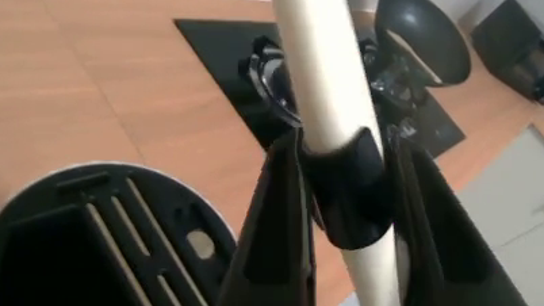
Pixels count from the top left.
**Pixel (500, 77): more than 3000 mm from the lens or not? Reply YES or NO.**
NO

**Pixel (157, 50): more than 300 mm from the lens or not? Reply YES or NO.**
YES

**Pixel (144, 149): more than 220 mm from the lens or not? Reply YES or NO.**
YES

**Pixel (127, 255): more than 100 mm from the lens or not? Reply YES or NO.**
YES

